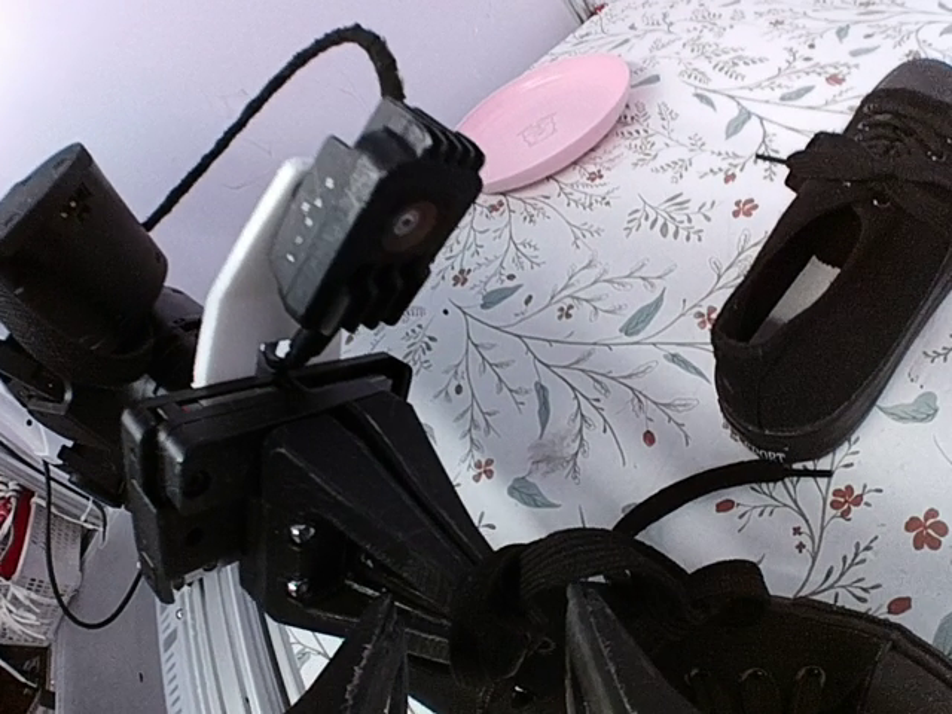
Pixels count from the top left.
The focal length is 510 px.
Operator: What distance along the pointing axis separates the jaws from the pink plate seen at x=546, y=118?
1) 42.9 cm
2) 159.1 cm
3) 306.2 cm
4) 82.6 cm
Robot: 1
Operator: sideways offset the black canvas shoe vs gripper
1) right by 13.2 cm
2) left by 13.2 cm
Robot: 1
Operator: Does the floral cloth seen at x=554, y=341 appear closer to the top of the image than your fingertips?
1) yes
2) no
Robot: 1
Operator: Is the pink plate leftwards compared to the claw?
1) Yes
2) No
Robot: 2
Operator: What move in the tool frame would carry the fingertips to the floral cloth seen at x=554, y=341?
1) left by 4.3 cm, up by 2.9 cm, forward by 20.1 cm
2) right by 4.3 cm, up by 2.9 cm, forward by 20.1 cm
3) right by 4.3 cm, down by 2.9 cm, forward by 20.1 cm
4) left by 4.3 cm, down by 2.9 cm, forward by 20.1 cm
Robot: 3
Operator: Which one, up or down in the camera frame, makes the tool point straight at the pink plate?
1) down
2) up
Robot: 2
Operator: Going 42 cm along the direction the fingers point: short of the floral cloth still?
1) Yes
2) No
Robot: 2
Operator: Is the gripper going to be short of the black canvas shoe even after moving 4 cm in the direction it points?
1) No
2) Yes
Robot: 2
